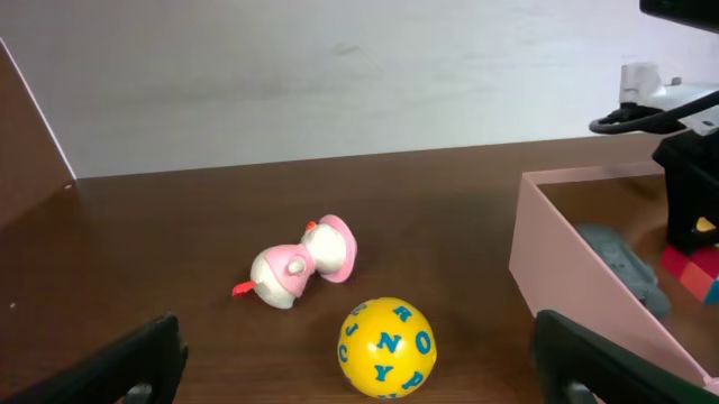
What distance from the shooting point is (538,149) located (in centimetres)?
56.9

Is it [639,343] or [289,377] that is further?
[289,377]

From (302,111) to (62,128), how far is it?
1.432ft

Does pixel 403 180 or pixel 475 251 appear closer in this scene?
pixel 475 251

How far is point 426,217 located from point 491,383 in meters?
0.220

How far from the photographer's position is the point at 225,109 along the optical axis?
60.3 centimetres

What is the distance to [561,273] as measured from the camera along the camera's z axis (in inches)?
9.81

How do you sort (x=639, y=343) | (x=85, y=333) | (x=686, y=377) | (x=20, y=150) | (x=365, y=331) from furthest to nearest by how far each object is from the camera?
(x=20, y=150), (x=85, y=333), (x=365, y=331), (x=639, y=343), (x=686, y=377)

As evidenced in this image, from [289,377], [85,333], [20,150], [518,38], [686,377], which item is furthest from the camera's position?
[20,150]

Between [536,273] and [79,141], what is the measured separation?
762mm

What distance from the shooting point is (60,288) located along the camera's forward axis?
408 millimetres

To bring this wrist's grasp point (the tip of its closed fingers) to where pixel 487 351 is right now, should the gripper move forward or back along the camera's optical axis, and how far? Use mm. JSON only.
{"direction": "forward", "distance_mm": 180}

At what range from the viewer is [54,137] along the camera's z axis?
0.649 m

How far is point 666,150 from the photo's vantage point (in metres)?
0.237

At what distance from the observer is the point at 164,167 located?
66.7cm

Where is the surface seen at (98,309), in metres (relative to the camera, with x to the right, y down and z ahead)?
(-0.271, 0.109, 0.370)

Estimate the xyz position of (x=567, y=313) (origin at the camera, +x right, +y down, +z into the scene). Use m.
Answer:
(0.138, 0.074, 0.243)

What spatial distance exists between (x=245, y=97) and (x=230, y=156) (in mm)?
115

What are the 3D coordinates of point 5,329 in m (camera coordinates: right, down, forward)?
(-0.358, 0.126, 0.362)

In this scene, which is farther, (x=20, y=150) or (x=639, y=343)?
(x=20, y=150)

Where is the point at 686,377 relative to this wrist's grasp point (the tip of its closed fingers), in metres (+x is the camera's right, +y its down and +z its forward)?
(0.135, 0.038, 0.054)

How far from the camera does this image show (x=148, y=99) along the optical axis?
1.978ft

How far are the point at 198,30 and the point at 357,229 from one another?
15.51 inches

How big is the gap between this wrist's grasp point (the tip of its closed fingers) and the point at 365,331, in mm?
147

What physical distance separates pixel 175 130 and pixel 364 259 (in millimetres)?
445

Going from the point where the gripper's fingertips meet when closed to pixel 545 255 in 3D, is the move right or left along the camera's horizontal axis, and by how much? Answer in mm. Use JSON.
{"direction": "right", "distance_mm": 137}

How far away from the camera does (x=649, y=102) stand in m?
0.255
